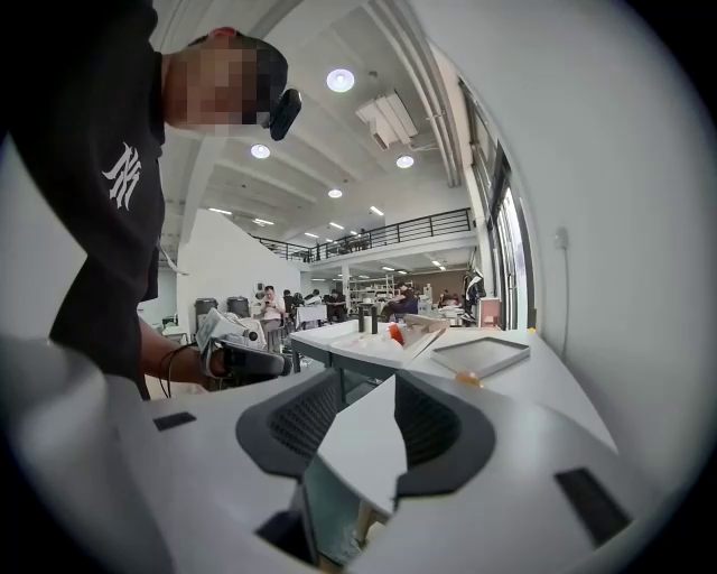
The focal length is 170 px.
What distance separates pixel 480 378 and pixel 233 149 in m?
6.75

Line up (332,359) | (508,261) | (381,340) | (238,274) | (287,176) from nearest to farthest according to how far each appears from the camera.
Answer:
(332,359) < (381,340) < (508,261) < (238,274) < (287,176)

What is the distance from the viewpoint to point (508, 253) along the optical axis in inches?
83.39

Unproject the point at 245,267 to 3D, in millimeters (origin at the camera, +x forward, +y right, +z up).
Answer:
(4464, -3436, 561)

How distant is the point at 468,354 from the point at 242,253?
5668 mm

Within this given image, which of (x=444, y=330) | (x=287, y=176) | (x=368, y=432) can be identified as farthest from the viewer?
(x=287, y=176)

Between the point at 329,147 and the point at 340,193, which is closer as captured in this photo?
the point at 329,147

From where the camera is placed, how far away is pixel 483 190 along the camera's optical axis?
356.7cm

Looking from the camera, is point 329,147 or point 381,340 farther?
point 329,147

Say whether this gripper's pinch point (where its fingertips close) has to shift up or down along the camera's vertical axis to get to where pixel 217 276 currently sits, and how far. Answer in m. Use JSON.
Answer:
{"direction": "up", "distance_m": 0.308}

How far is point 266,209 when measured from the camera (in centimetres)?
646.7

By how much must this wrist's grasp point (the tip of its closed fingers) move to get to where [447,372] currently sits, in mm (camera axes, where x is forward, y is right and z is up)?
(423, 318, -258)

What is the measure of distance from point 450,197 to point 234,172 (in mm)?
7549

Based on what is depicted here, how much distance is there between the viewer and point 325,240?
7.57 meters

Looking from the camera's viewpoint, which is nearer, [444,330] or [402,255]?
[444,330]

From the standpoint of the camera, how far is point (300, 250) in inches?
294.66

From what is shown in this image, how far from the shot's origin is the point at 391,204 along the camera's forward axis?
582.0 centimetres

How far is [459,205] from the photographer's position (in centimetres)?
502.1

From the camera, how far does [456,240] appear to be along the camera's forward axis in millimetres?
4968

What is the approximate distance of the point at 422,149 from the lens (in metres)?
4.10

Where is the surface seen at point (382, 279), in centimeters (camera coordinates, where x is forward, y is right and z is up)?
(683.0, 88.3, 26.2)

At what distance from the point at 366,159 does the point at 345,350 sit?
6297 millimetres

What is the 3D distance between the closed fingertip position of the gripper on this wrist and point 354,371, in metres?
0.74

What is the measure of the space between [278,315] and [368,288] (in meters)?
4.19

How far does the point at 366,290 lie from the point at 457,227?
4.07 m

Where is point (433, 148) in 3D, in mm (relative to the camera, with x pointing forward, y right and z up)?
(3970, 2139, 4089)

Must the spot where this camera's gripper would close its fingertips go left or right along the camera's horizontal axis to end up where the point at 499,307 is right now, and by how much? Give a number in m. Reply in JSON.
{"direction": "right", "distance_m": 2.824}
